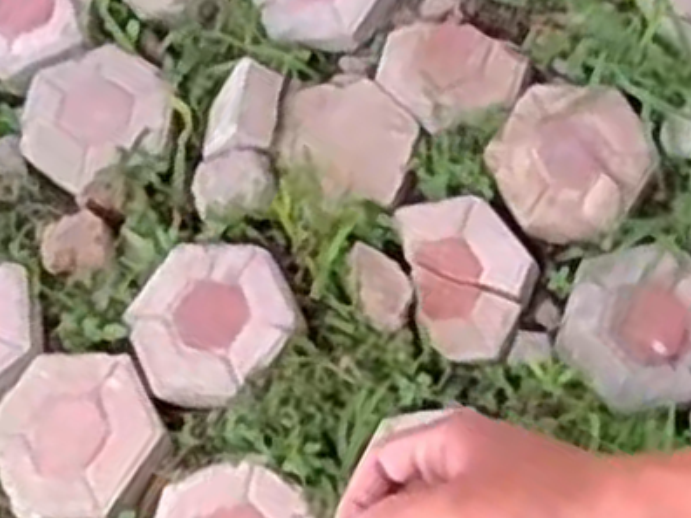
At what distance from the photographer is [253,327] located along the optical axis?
1548 millimetres

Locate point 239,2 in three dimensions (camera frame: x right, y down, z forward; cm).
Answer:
(-13.9, -34.3, 170.3)

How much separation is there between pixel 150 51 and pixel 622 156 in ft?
2.10

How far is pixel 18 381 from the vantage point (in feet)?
5.18

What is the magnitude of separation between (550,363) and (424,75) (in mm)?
420

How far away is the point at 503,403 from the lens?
1505mm

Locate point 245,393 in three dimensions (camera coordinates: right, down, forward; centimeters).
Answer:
(-11.5, 15.5, 152.0)

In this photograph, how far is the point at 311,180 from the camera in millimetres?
1625

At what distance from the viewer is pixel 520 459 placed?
51.6 cm

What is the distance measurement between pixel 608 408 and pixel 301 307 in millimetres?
386

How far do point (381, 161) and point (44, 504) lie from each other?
568mm

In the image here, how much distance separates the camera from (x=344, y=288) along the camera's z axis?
1.57 m

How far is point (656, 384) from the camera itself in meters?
1.47

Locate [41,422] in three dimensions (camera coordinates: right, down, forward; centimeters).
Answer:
(-35.6, 19.1, 155.3)

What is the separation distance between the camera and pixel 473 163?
1.58m

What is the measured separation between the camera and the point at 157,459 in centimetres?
151.9
